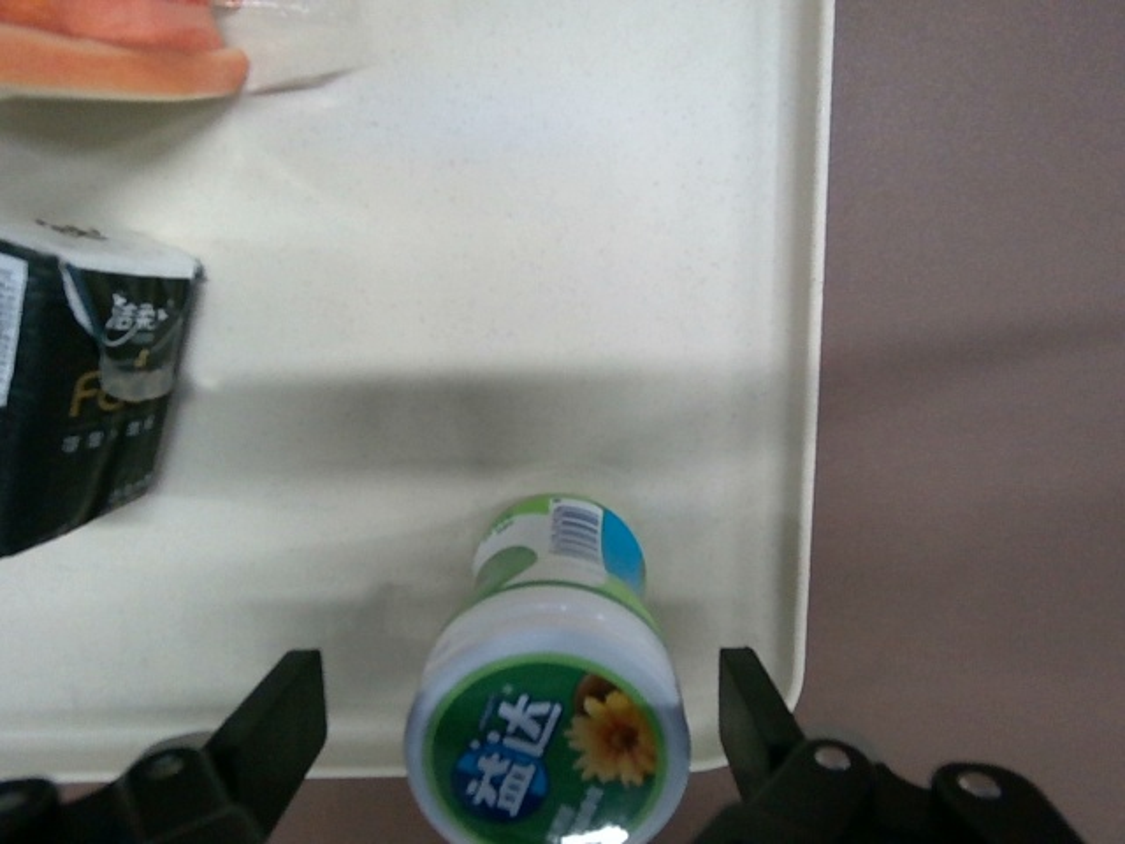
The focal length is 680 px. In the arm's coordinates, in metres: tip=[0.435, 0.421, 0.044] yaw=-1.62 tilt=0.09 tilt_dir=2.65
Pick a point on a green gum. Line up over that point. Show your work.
Green gum: pixel (549, 721)
Spot straight below the gripper: (527, 655)
Gap right in the image ≈ 0.008 m
Gap up in the image ≈ 0.003 m
Image right, in the arm's axes = (cos(yaw), sin(yaw)) = (cos(-1.62), sin(-1.62)) = (-0.049, -0.999)
Image up, in the arm's axes = (-sin(yaw), cos(yaw)) = (0.999, -0.049)
Move = gap right × image right + gap up × image up = 0.008 × (-0.049, -0.999) + 0.003 × (0.999, -0.049) = (0.003, -0.008) m
New position = tip + move = (0.435, 0.421) + (0.003, -0.008) = (0.438, 0.413) m
Length of the move = √(0.003² + (-0.008)²) = 0.009 m
Lined up before the move (within 0.02 m)? 0.009 < 0.02, so yes
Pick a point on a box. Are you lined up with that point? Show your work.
Box: pixel (81, 407)
Spot straight below the gripper: (527, 655)
Gap right in the image ≈ -0.100 m
Gap up in the image ≈ 0.058 m
Image right, in the arm's axes = (cos(yaw), sin(yaw)) = (cos(-1.62), sin(-1.62)) = (-0.049, -0.999)
Image up, in the arm's axes = (-sin(yaw), cos(yaw)) = (0.999, -0.049)
Move = gap right × image right + gap up × image up = -0.100 × (-0.049, -0.999) + 0.058 × (0.999, -0.049) = (0.063, 0.097) m
New position = tip + move = (0.435, 0.421) + (0.063, 0.097) = (0.498, 0.518) m
Length of the move = √(0.063² + 0.097²) = 0.116 m
Lined up (within 0.02 m)? 0.116 ≥ 0.02, so no
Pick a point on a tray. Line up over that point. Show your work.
Tray: pixel (528, 264)
Spot straight below the gripper: (527, 655)
Gap right in the image ≈ -0.001 m
Gap up in the image ≈ 0.088 m
Image right, in the arm's axes = (cos(yaw), sin(yaw)) = (cos(-1.62), sin(-1.62)) = (-0.049, -0.999)
Image up, in the arm's axes = (-sin(yaw), cos(yaw)) = (0.999, -0.049)
Move = gap right × image right + gap up × image up = -0.001 × (-0.049, -0.999) + 0.088 × (0.999, -0.049) = (0.088, -0.003) m
New position = tip + move = (0.435, 0.421) + (0.088, -0.003) = (0.523, 0.418) m
Length of the move = √(0.088² + (-0.003)²) = 0.088 m
Lined up before the move (within 0.02 m)? 0.088 ≥ 0.02, so no
